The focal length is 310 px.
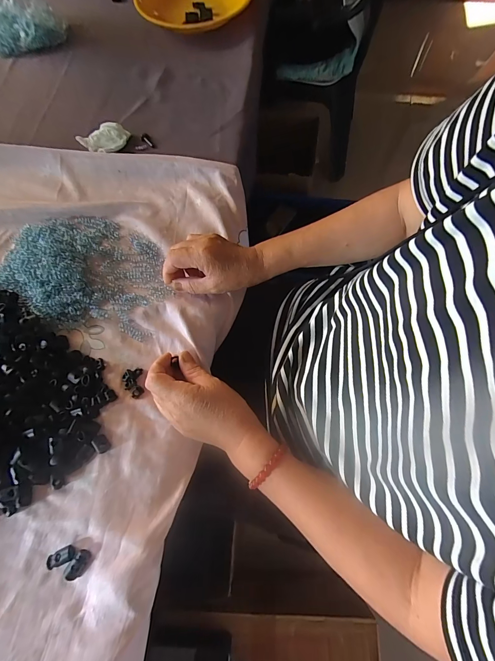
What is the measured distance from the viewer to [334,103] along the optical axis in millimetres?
886

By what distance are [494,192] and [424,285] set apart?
2.88 inches

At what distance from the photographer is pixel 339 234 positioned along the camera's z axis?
0.395 m

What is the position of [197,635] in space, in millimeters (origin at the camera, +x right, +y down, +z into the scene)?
(-82, 502, 515)

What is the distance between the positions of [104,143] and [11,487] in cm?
51.8

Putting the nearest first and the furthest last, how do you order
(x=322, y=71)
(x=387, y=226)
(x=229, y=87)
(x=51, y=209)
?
(x=387, y=226)
(x=51, y=209)
(x=229, y=87)
(x=322, y=71)

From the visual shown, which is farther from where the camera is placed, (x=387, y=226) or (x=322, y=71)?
(x=322, y=71)

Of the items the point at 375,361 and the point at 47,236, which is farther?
the point at 47,236

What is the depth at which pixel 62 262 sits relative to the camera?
0.430 metres

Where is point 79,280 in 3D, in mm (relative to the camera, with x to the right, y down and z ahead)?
(-233, -69, 427)

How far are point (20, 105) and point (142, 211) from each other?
0.331 metres

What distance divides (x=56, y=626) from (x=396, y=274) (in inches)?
18.32

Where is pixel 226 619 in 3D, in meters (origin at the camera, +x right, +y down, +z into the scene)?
(-0.036, 0.496, 0.537)

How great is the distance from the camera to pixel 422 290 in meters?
0.241

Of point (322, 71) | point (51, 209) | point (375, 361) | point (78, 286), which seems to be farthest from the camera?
point (322, 71)

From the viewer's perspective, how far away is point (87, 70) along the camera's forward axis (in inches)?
23.60

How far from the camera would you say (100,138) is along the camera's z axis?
51.4 centimetres

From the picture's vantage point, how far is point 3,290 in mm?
417

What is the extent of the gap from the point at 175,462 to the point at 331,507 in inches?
7.25

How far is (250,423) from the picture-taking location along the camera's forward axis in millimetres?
337

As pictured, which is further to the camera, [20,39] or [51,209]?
[20,39]

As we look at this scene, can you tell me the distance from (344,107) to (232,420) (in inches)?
39.58

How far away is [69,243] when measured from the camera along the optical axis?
449mm
